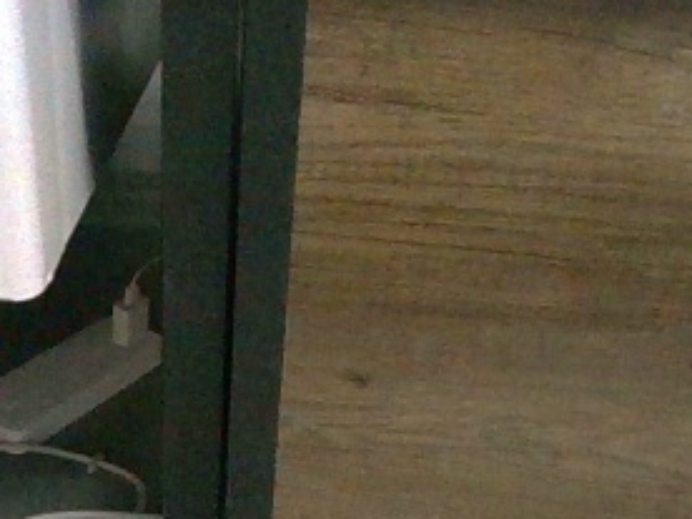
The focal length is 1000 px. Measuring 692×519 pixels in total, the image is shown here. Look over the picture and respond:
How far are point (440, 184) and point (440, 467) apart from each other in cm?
19.2

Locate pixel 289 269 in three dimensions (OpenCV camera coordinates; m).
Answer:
(-0.032, 0.006, 0.556)

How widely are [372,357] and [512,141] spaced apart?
0.488 feet

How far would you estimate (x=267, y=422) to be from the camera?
610 mm

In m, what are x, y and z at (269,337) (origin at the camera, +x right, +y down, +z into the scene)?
(-0.045, 0.045, 0.578)

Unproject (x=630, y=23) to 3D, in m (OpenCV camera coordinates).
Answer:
(0.131, -0.109, 0.493)

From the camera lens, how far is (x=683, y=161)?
0.525 metres

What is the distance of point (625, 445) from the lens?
0.613 metres

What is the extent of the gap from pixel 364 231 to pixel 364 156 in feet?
0.142

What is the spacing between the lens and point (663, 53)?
19.64 inches

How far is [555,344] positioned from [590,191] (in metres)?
0.095

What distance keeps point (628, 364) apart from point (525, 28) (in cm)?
20.6

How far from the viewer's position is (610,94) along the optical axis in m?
0.508

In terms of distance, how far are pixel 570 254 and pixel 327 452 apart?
0.192 metres

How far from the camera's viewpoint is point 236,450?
2.039 feet

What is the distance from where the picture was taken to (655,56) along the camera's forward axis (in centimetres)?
49.9

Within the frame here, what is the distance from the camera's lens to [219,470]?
64.8 cm

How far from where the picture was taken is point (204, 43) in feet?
1.619
